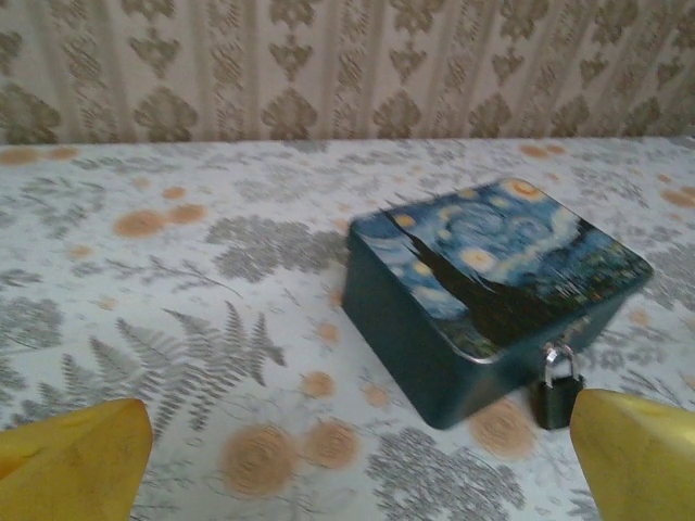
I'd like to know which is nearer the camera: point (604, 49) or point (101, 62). point (101, 62)
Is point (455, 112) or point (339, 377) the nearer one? point (339, 377)
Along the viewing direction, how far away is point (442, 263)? ~10.2 in
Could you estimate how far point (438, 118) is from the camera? ~22.7 in
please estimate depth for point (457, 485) ~9.1 in
